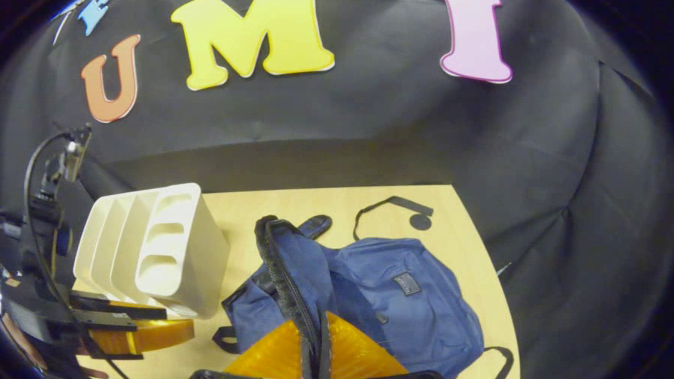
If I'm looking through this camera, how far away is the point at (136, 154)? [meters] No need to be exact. 0.57 m.
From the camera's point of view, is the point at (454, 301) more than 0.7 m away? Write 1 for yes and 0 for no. 0
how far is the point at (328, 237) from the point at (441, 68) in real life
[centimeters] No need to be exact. 49 cm.
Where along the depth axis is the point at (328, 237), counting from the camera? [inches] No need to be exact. 22 in.
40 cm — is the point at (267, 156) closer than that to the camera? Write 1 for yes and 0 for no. 0
